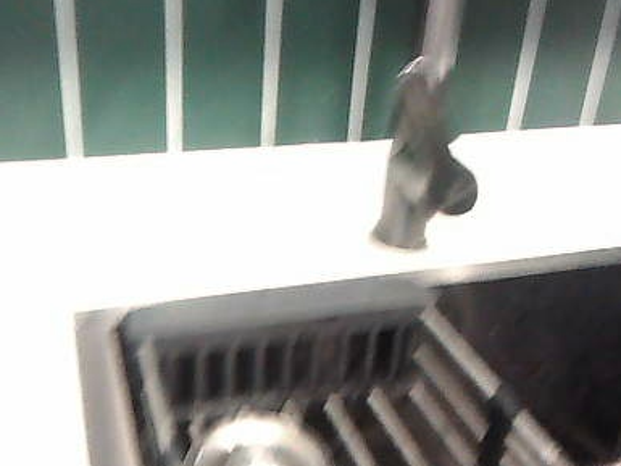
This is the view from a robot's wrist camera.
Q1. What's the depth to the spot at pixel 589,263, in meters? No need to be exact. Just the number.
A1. 0.57

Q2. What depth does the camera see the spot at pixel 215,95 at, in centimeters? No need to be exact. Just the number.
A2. 56

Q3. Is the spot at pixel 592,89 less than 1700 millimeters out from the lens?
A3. Yes.

